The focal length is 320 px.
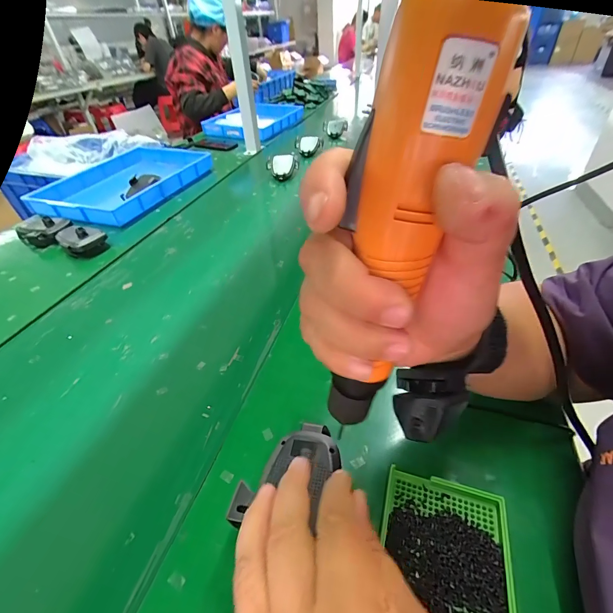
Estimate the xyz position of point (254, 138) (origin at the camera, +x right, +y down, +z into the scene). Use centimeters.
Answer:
(-16.4, -53.0, 101.0)

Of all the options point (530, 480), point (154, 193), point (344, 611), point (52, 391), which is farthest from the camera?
point (154, 193)

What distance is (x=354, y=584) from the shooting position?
0.13m

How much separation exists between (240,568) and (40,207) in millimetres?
910

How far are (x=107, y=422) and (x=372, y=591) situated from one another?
14.00 inches

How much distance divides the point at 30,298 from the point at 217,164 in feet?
2.17

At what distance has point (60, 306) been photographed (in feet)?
1.77

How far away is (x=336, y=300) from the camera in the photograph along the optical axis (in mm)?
138

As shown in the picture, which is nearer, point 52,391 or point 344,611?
point 344,611

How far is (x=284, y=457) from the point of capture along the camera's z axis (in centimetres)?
25.9

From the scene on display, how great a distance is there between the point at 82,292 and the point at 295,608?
0.60 meters

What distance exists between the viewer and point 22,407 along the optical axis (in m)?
0.39

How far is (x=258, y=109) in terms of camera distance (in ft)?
4.29

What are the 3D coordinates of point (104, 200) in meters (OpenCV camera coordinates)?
(-0.568, -0.299, 0.897)

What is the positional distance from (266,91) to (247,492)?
1.75m

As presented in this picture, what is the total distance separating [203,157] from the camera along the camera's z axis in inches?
36.44

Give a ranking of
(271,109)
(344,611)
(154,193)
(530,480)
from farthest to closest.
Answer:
(271,109), (154,193), (530,480), (344,611)

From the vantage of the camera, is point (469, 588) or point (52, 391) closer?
point (469, 588)

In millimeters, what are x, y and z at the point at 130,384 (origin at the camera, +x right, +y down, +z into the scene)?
(-225, 100, 408)

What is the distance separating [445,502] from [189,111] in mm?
1617

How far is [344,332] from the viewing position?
142 mm

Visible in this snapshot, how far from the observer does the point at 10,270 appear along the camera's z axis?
603 mm

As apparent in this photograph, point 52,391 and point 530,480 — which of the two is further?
point 52,391
